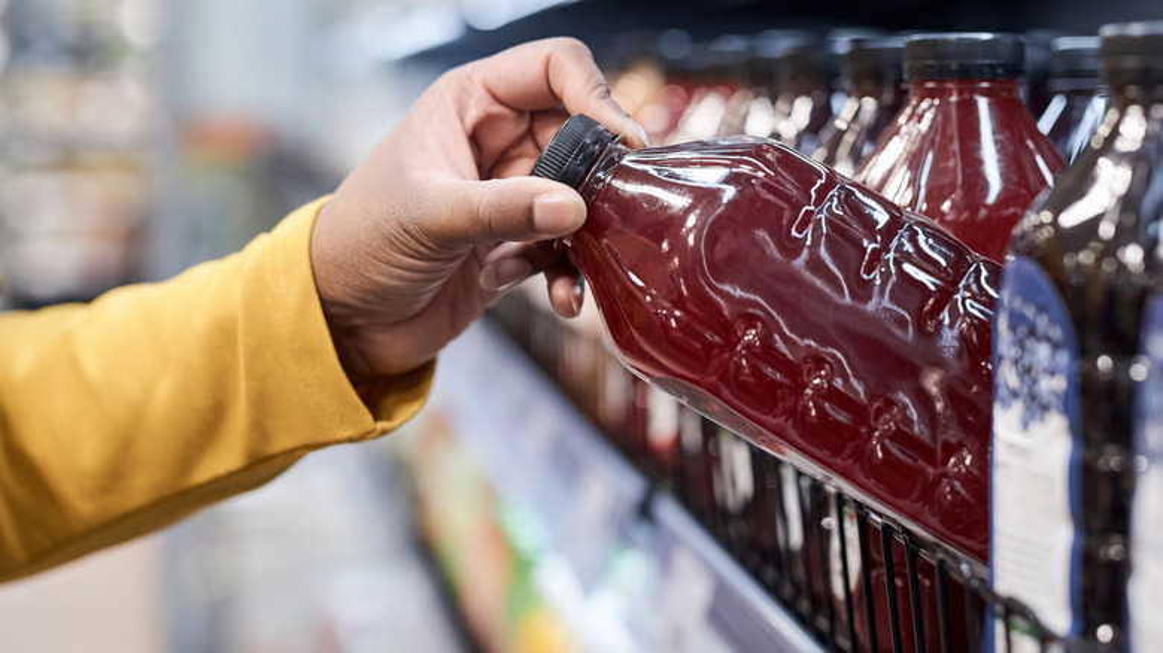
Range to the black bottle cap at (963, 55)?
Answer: About 66.6cm
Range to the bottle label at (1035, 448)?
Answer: About 52.5cm
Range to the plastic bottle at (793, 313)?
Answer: About 63.4cm
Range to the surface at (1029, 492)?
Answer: About 52.9cm
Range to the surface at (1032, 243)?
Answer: About 52.8cm
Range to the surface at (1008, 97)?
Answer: About 67.2cm
